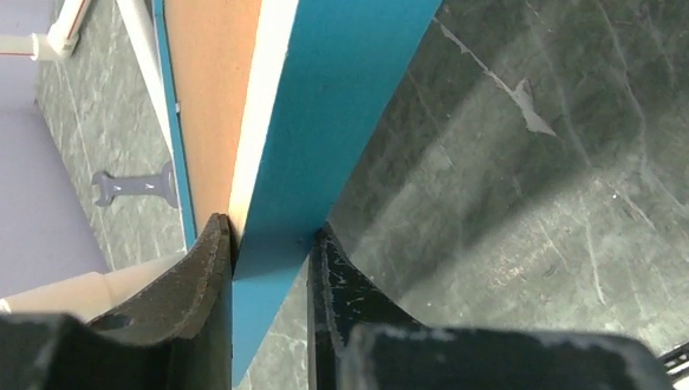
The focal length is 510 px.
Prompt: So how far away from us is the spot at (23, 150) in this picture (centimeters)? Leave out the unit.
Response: 71.2

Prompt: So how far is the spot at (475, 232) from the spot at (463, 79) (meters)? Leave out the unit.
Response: 0.085

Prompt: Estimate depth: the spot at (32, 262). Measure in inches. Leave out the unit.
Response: 24.3

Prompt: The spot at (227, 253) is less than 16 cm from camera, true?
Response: yep

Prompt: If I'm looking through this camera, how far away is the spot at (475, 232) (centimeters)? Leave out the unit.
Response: 29.3

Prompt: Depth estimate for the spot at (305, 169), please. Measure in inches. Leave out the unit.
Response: 4.1

